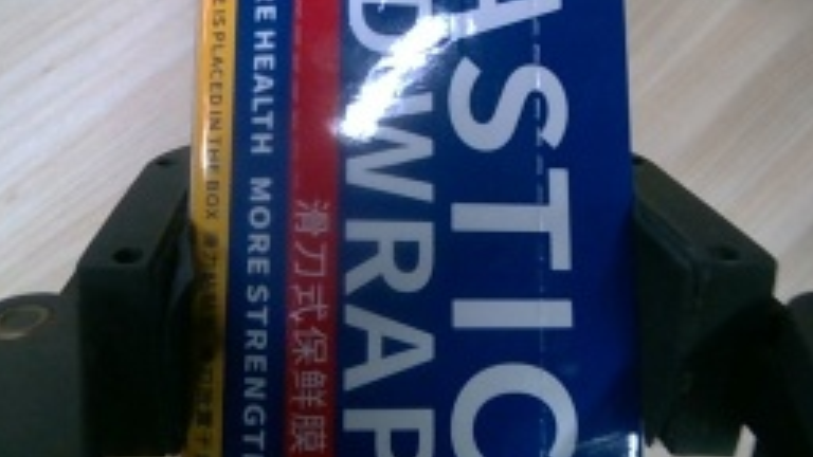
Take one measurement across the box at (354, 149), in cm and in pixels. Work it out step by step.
Physical size ≈ 5.4 cm
Edge pixels: (195, 149), (627, 149)
Apparent size = 627 - 195 = 432 px
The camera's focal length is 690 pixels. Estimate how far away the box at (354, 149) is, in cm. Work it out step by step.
Depth = focal length × physical size / apparent size = 690 × 5.4 / 432 = 8.6 cm
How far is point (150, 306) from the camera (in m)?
0.071
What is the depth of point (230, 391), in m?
0.079
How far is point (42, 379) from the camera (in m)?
0.060
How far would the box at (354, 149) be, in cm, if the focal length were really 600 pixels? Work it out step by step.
Depth = focal length × physical size / apparent size = 600 × 5.4 / 432 = 7.5 cm
